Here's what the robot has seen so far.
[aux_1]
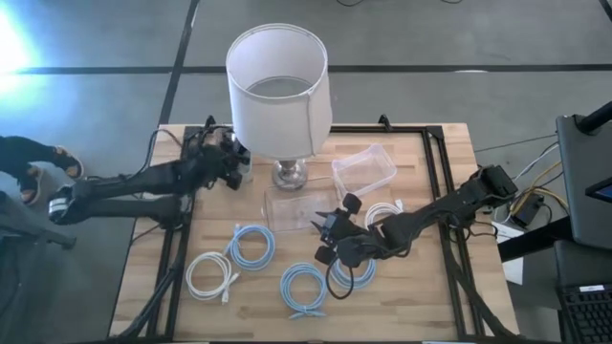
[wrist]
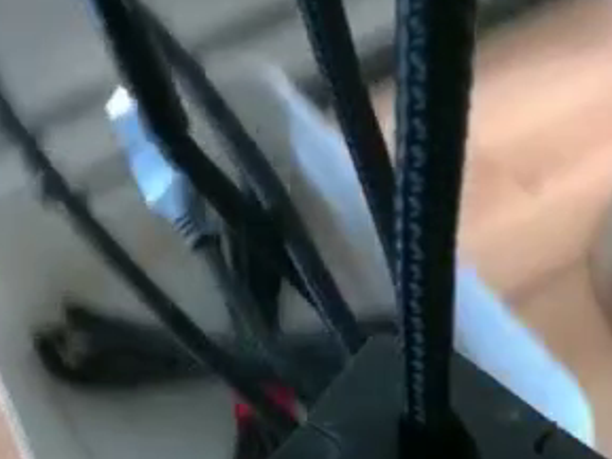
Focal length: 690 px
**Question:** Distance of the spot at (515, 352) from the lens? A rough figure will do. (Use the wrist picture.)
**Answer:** 188 mm

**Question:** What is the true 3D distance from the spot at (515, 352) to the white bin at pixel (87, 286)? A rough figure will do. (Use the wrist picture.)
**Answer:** 185 mm

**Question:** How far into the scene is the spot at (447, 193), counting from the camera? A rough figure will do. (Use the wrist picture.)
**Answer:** 65 mm

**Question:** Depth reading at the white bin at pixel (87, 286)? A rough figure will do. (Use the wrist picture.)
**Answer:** 295 mm

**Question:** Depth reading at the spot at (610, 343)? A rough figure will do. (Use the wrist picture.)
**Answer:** 266 mm

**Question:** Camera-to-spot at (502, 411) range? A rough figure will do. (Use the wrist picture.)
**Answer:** 77 mm

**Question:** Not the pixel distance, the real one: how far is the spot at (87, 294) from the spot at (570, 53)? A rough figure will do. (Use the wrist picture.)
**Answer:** 270 mm

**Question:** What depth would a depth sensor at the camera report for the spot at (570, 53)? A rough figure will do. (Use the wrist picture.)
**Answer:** 358 mm

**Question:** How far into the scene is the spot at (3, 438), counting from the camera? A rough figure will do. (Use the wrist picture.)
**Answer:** 277 mm

